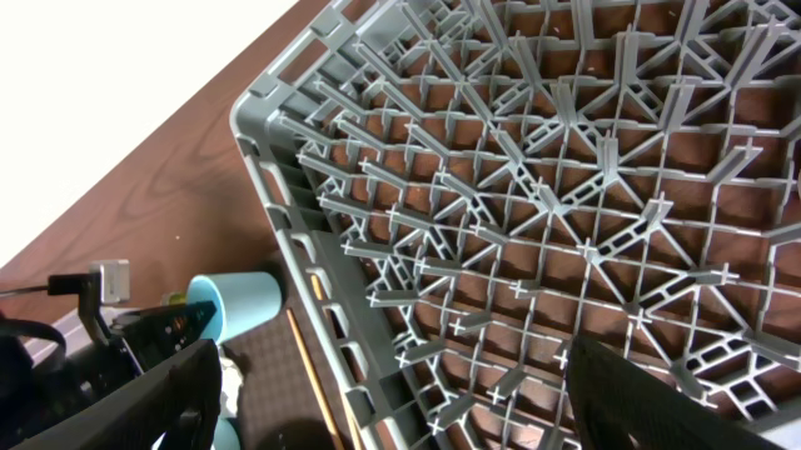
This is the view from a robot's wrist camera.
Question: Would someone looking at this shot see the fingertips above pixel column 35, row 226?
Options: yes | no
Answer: no

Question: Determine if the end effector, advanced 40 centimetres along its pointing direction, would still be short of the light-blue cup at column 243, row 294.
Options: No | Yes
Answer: No

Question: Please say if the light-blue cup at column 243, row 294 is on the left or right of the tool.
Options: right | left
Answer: left

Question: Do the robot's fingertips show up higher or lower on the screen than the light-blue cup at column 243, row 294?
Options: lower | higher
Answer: lower

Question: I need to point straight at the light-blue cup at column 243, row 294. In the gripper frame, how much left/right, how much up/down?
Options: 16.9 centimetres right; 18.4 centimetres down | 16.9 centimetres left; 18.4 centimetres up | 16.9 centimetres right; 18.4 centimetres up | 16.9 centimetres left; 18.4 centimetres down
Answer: 16.9 centimetres left; 18.4 centimetres down

